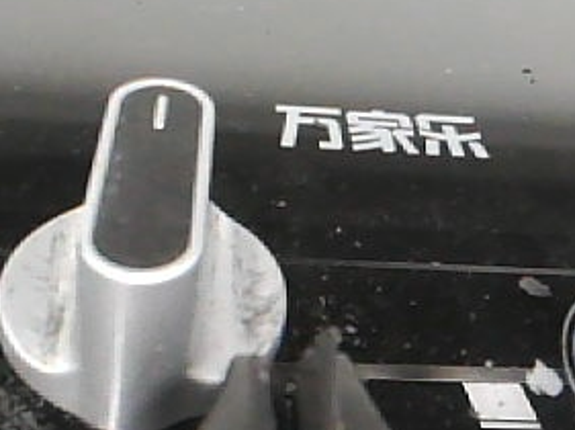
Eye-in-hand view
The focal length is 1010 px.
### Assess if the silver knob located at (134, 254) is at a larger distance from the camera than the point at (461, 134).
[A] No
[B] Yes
A

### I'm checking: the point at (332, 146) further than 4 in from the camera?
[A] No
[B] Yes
B

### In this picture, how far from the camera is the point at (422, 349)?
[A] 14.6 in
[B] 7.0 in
B

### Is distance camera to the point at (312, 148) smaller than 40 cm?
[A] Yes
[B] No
A

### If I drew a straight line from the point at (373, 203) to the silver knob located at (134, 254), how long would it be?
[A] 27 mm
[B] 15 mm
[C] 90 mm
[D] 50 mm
C

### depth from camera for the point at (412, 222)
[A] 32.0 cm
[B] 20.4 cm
B

